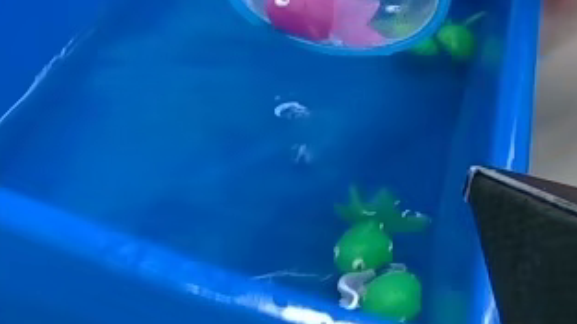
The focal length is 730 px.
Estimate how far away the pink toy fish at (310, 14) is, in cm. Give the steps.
Actual size: about 3.1 cm
Endpoints: (265, 10), (372, 20)
Size in the image = sqrt((372 - 265)^2 + (20 - 10)^2) = 107 px
Distance = focal length * actual size / size in the image = 730 * 3.1 / 107 = 21.1 cm
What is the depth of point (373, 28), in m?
0.20
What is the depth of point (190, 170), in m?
0.28
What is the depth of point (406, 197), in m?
0.27
